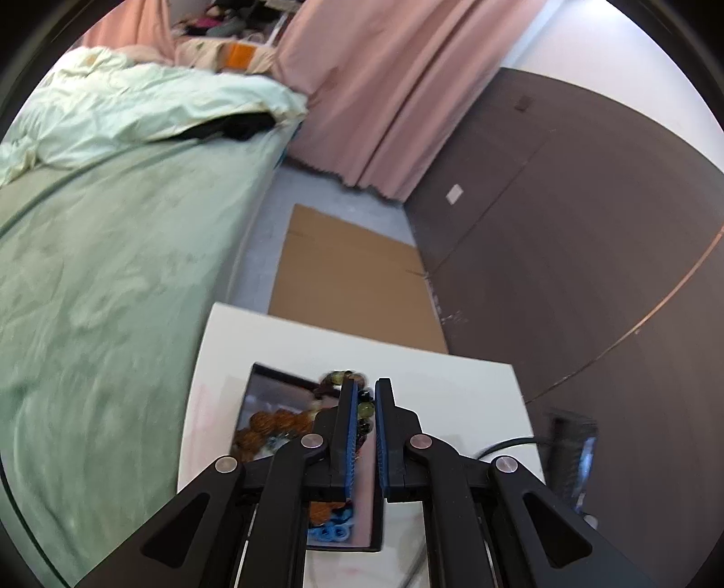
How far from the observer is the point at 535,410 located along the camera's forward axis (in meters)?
0.653

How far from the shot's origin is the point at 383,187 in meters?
1.545

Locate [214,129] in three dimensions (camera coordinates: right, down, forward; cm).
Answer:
(-30.8, -37.9, 41.6)

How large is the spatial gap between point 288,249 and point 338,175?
2.901ft

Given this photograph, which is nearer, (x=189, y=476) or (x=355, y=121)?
(x=189, y=476)

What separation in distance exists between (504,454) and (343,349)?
0.249 metres

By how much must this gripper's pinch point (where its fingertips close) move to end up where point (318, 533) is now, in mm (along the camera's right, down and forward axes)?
(-32, 122, 21)

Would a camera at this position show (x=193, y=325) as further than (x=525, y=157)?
No

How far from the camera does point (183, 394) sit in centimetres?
19.2

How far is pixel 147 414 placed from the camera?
16.0 cm

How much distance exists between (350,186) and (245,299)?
1.042m

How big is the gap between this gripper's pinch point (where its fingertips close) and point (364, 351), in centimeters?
17.0

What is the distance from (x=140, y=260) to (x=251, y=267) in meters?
0.668

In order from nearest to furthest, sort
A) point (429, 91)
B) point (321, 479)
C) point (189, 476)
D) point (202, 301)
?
point (321, 479) < point (189, 476) < point (202, 301) < point (429, 91)

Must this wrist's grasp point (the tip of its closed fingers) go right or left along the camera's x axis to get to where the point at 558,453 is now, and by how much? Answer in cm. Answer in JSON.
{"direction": "right", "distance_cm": 12.8}

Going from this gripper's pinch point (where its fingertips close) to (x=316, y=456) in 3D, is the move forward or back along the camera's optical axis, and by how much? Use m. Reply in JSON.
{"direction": "back", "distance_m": 0.059}

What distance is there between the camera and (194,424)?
0.175 m

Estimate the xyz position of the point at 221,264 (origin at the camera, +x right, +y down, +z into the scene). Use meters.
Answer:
(-0.174, -0.060, 0.306)

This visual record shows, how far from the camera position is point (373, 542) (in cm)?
13.5

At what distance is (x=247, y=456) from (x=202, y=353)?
0.103 metres

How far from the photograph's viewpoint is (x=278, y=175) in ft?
4.301

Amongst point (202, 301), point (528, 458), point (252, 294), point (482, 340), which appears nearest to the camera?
point (202, 301)

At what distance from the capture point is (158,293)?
220 mm

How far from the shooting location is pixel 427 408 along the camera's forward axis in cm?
29.2

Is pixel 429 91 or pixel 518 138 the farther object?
pixel 429 91

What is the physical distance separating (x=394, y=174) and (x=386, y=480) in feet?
5.395

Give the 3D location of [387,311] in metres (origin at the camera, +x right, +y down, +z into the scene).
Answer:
(0.087, -0.010, 1.048)
